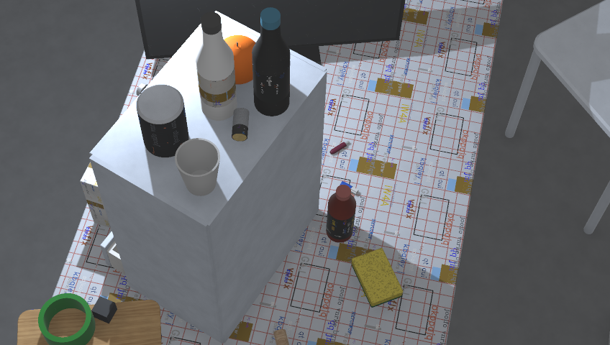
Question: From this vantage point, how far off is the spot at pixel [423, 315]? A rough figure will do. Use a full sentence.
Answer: The depth of the spot at pixel [423, 315] is 2.1 metres.

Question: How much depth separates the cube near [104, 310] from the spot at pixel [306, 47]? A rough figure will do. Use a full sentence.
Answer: The offset in depth of the spot at pixel [306, 47] relative to the cube near [104, 310] is 0.4 metres.

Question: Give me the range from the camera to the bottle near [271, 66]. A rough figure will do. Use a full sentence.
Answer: From the look of it, the bottle near [271, 66] is 1.6 metres from the camera.

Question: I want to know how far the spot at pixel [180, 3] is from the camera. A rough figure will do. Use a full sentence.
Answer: The camera sees the spot at pixel [180, 3] at a depth of 2.2 metres.

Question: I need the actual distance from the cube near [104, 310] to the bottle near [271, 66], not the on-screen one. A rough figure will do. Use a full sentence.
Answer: The real-world distance between the cube near [104, 310] and the bottle near [271, 66] is approximately 0.6 metres.

